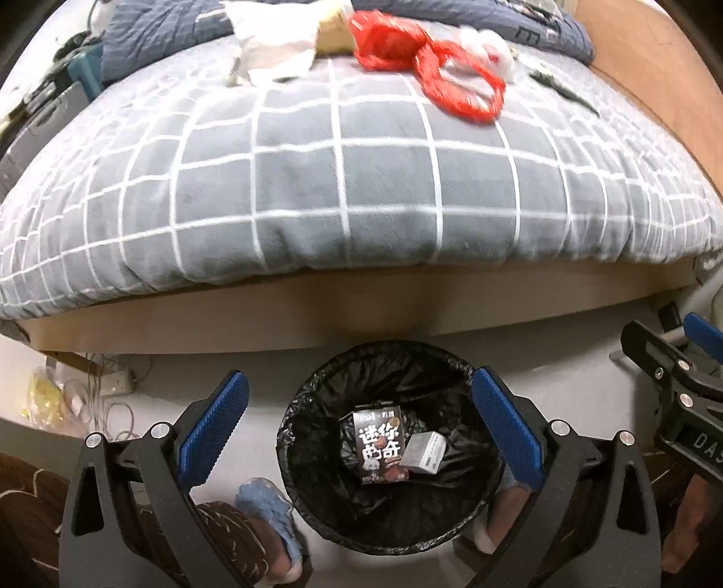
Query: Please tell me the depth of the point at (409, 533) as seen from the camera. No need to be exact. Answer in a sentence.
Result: Relative to the camera, the point at (409, 533) sits at a depth of 10 inches.
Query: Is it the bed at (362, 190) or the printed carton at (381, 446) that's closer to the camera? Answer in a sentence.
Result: From the camera's viewpoint, the closer of the bed at (362, 190) and the printed carton at (381, 446) is the bed.
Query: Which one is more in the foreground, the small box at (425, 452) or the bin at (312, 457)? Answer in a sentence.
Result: For the small box at (425, 452) versus the bin at (312, 457), closer to the camera is the bin.
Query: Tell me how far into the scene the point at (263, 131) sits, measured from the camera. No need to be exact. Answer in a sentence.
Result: The point at (263, 131) is at a depth of 5 inches.
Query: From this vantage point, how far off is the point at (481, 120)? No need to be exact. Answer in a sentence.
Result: From where the picture was taken, the point at (481, 120) is about 5 inches away.
